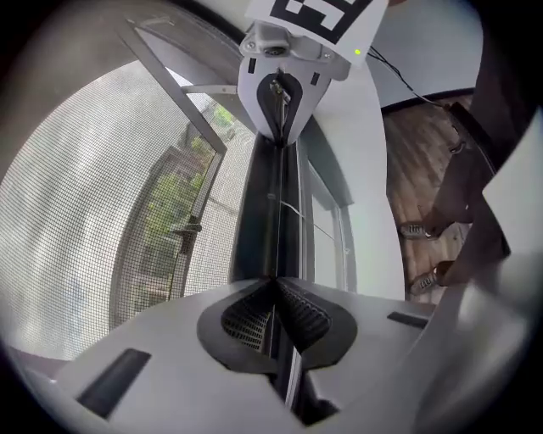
I'm trying to figure out if point 201,247 or point 227,181 is closer to the camera. Which?
Answer:
Point 201,247
Measure the straight-line distance from point 201,247 to point 361,202.
Answer:
Approx. 104 cm
depth from camera for point 361,202
Answer:
Approx. 84 cm
How much farther than point 183,197 is point 366,211 from the camera?
Answer:
Approx. 49 cm
